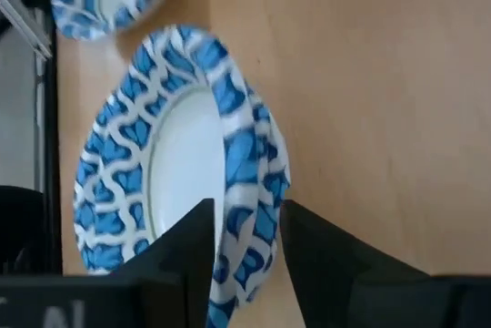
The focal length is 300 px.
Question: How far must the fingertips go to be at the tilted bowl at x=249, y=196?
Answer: 15 millimeters

